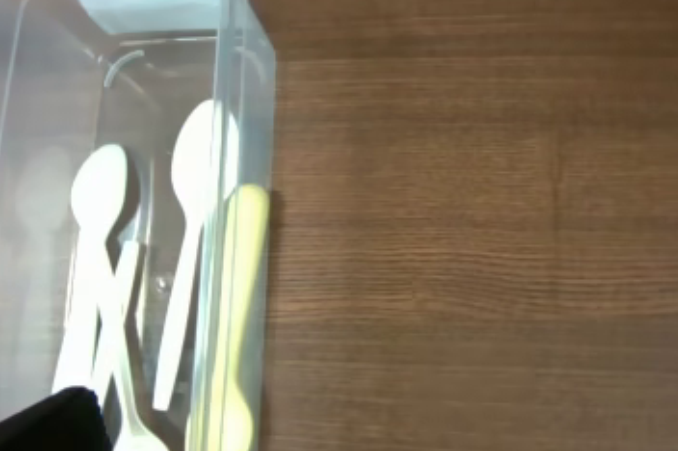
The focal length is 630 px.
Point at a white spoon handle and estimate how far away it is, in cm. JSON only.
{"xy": [162, 376], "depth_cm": 33.5}
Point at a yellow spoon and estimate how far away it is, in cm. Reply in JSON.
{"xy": [230, 417], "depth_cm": 31.6}
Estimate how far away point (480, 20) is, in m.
0.367
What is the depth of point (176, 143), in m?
0.366
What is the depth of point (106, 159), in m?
0.358
